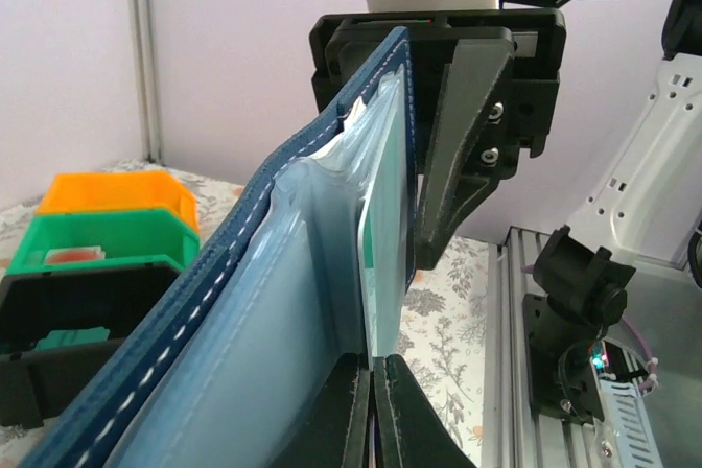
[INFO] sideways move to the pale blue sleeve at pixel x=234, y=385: left 2.0 centimeters
